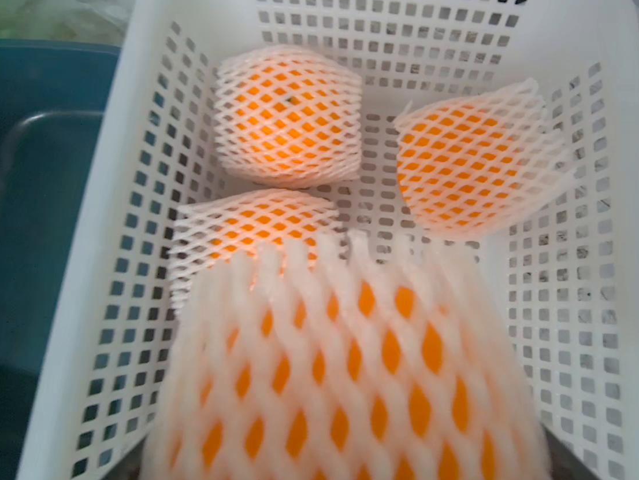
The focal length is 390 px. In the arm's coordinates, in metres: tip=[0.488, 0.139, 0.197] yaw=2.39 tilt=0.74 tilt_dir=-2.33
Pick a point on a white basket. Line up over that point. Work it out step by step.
White basket: pixel (444, 15)
Spot straight below the gripper: (350, 376)
Gap right in the image: about 0.058 m
Gap up in the image: about 0.205 m
Image right, in the arm's axes = (cos(yaw), sin(yaw)) = (cos(2.39), sin(2.39)) = (-0.731, 0.683)
Image up, in the arm's axes = (-sin(yaw), cos(yaw)) = (-0.683, -0.731)
Move = gap right * image right + gap up * image up = 0.058 * (-0.731, 0.683) + 0.205 * (-0.683, -0.731) = (-0.182, -0.110) m
New position = tip + move = (0.488, 0.139) + (-0.182, -0.110) = (0.306, 0.029) m
Distance to move = sqrt((-0.182)^2 + (-0.110)^2) = 0.213 m
Already lined up (within 0.02 m)? 0.213 >= 0.02, so no
